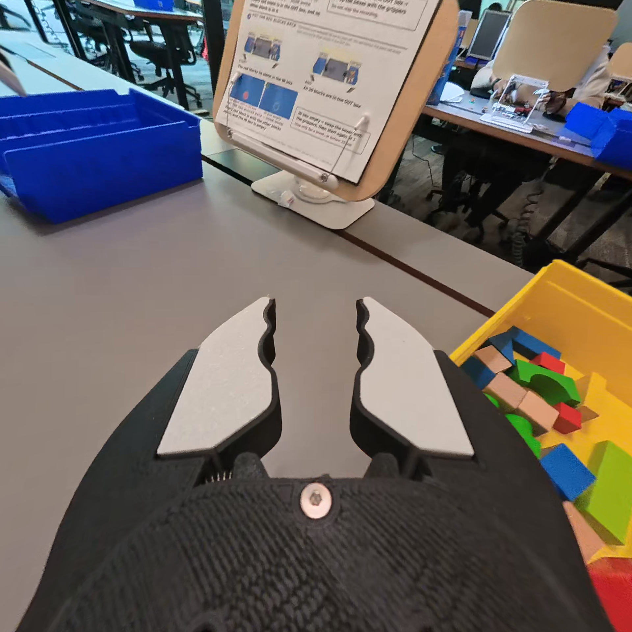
How far back is the spot at (163, 182) relative to the spot at (385, 176), as seen by the camera?
A: 2.2 inches
B: 1.4 inches
C: 3.3 inches
D: 5.0 inches
D
I wonder if the spot at (177, 338) is further away from the camera than the spot at (159, 7).
A: No
B: Yes
A
Does the camera see the spot at (412, 158) from a shorter distance than the spot at (440, 373)?
A: Yes
B: No
B
